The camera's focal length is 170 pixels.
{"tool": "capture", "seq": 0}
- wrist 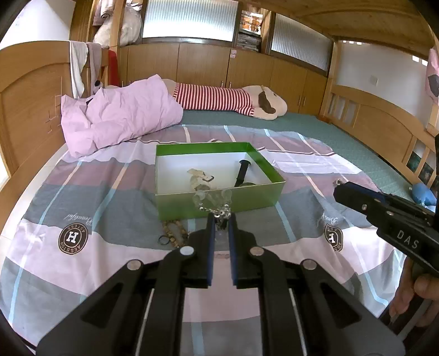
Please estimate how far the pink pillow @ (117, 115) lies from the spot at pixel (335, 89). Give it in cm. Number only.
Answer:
179.7
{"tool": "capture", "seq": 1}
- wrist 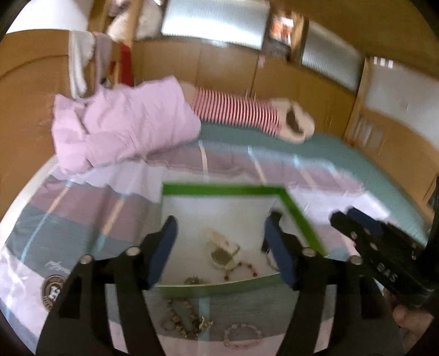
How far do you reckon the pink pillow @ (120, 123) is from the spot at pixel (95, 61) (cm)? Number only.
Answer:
40.2
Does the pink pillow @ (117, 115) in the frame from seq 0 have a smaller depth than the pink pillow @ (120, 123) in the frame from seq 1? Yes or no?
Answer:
no
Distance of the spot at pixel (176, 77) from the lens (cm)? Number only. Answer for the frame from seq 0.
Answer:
107.6
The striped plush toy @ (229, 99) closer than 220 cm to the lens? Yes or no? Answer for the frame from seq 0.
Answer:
yes
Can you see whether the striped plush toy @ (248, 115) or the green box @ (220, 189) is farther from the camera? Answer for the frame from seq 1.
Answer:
striped plush toy
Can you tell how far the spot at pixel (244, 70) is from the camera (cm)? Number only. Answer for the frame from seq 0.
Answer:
114.3
